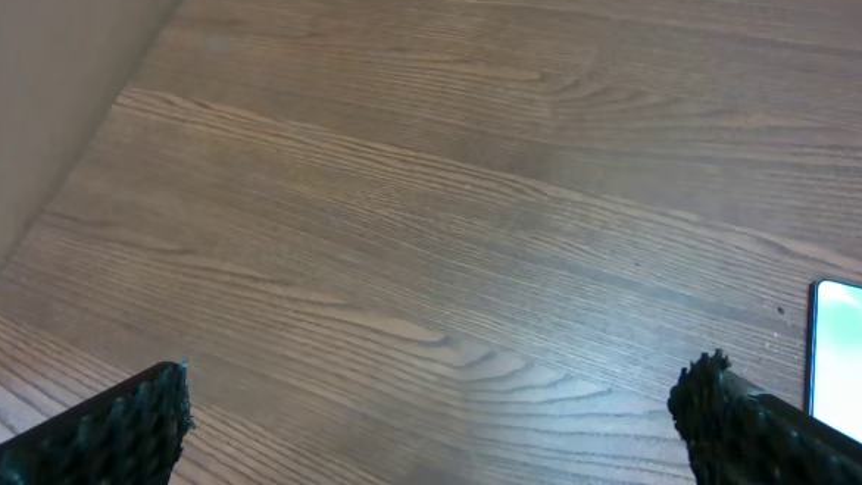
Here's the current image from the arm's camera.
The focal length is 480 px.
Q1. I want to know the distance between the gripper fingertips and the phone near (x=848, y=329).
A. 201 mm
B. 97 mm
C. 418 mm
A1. C. 418 mm

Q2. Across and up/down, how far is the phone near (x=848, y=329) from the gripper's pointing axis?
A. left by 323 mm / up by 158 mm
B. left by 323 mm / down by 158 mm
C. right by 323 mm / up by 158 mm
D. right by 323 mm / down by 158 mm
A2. D. right by 323 mm / down by 158 mm

